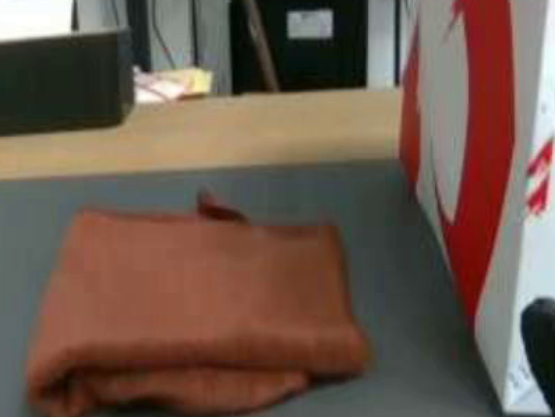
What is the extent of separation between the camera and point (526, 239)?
0.285 metres

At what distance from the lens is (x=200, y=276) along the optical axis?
14.98 inches

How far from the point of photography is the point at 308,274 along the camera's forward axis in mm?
391

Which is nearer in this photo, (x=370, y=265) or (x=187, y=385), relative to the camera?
(x=187, y=385)

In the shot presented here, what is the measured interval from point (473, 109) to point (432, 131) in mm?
77

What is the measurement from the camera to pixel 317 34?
291.5cm

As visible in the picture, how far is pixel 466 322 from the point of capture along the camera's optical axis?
37.3cm

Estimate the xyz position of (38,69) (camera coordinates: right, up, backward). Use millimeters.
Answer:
(-268, 116, -742)

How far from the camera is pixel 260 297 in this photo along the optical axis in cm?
36.2

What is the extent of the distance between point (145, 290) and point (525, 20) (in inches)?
8.03

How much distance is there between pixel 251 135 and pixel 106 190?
6.77 inches

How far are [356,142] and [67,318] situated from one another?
0.367 metres

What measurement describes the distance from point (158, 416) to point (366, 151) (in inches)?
13.85

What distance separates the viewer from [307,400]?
1.047 feet

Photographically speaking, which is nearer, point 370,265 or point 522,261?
point 522,261

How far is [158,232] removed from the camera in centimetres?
44.1

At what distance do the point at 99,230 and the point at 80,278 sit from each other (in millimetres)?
60

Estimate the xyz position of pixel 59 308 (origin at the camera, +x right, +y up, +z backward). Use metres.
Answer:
(-0.114, -0.039, -0.343)

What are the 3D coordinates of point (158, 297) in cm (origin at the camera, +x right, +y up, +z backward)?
(-6.5, -3.6, -35.7)

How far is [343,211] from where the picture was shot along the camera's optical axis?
19.97 inches
